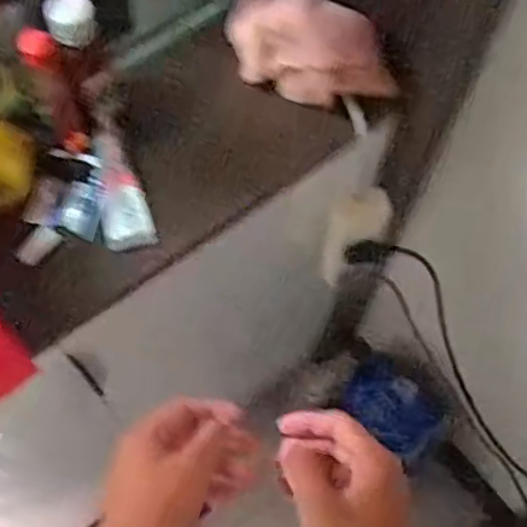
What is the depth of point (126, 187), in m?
0.613
